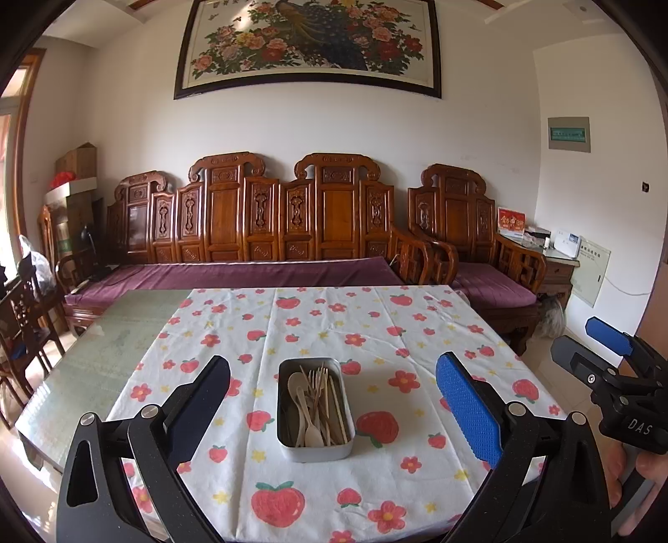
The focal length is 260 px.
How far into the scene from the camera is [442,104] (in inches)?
51.56

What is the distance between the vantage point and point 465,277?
50.26 inches

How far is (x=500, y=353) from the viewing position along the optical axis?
1.902 feet

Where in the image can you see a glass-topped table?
[105, 347]

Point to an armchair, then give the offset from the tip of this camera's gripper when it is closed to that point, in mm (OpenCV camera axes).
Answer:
(480, 251), offset (1036, -268, 1457)

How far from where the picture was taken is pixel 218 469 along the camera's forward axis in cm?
30.3

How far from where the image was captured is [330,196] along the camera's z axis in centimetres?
147.1

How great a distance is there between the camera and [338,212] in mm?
1492

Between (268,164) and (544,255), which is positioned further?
(268,164)

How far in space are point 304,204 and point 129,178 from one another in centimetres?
133.4

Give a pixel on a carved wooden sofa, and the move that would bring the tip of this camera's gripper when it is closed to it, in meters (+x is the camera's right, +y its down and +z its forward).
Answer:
(292, 234), offset (-0.241, -0.330, 1.363)

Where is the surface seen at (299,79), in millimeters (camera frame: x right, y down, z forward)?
(-212, -1256, 1197)

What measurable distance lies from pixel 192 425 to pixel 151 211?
185.0 centimetres

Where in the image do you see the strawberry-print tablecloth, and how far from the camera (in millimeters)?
(334, 334), 673 millimeters

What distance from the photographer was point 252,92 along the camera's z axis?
121.7 cm

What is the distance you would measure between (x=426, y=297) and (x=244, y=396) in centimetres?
68.7

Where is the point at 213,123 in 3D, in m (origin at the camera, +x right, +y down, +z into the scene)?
(-0.766, -1.026, 1.272)

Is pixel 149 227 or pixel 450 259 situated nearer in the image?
pixel 450 259

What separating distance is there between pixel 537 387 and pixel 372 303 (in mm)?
572

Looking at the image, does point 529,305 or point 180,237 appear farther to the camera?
point 180,237

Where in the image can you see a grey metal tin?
(315, 447)

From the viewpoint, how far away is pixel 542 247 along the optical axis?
142.2 centimetres
